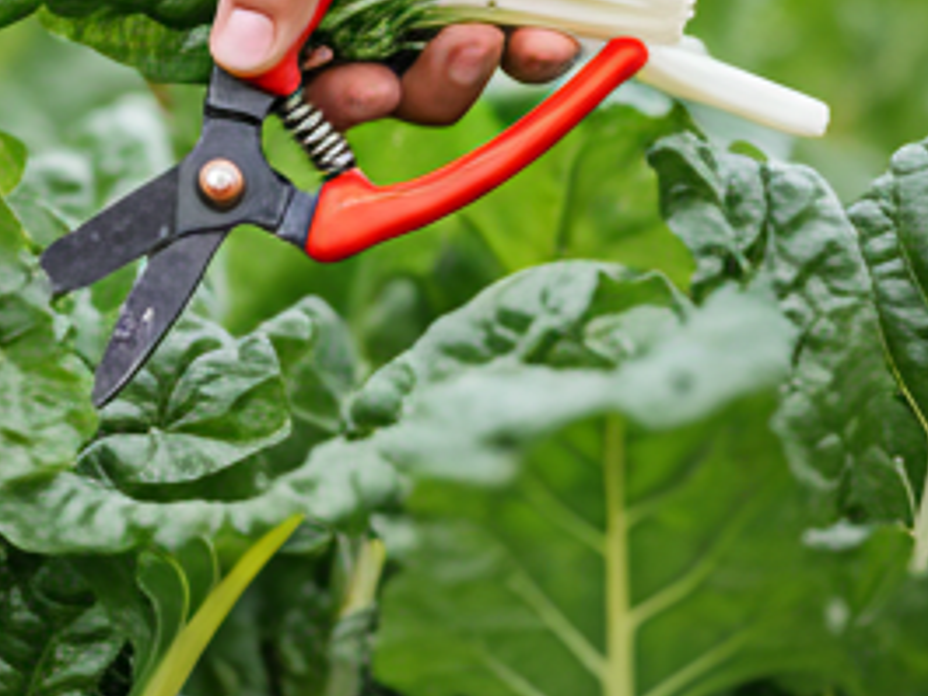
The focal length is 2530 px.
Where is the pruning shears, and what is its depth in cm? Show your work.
Position in the image: (274, 197)
Opposite edges: (57, 295), (639, 43)
Apparent span = √((639 − 57)² + (295 − 43)²) = 634 px
True span ≈ 18.0 cm
Distance = focal length × true span ÷ apparent span = 2530 × 18.0 ÷ 634 = 71.8 cm
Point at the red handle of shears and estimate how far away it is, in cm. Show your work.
Position in the image: (464, 176)
Opposite edges: (320, 190), (649, 54)
Apparent span = √((649 − 320)² + (190 − 54)²) = 356 px
True span ≈ 10.2 cm
Distance = focal length × true span ÷ apparent span = 2530 × 10.2 ÷ 356 = 72.5 cm
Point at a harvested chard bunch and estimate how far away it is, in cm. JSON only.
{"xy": [369, 19], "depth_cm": 78.0}
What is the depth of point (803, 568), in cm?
61.1
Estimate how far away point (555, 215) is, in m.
0.809
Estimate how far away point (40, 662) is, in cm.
70.2
